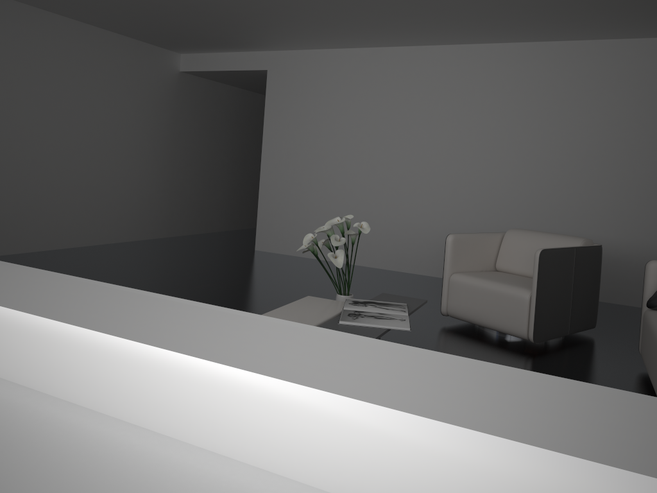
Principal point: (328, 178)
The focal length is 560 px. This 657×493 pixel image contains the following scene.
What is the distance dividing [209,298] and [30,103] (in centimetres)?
300

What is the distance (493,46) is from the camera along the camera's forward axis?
19.2ft

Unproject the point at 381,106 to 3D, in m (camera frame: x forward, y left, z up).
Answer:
(6.39, -0.60, 0.82)

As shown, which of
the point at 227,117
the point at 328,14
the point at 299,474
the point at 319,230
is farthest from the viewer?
the point at 227,117

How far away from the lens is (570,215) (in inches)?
217

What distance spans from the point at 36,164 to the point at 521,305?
4.89 metres

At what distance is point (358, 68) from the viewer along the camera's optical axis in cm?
652

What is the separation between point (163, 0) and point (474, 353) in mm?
3985

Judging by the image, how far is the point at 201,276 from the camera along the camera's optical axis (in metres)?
5.25

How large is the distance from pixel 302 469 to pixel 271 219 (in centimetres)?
670

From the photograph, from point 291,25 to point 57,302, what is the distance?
5.49 meters

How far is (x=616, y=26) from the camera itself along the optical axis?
16.3 feet

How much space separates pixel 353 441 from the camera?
0.34m

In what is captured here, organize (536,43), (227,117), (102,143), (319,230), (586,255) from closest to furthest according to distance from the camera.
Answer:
(319,230), (586,255), (536,43), (102,143), (227,117)

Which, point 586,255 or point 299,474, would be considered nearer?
point 299,474

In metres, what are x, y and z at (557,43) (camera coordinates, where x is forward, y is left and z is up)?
(5.59, -2.27, 1.33)

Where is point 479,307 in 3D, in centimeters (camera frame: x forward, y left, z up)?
(391, -105, -89)

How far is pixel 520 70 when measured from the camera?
18.8 feet

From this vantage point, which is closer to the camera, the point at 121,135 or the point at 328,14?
the point at 328,14

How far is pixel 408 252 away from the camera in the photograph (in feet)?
20.4

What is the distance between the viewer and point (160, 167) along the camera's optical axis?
748cm

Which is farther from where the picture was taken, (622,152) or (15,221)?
(15,221)

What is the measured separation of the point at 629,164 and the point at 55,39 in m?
5.88
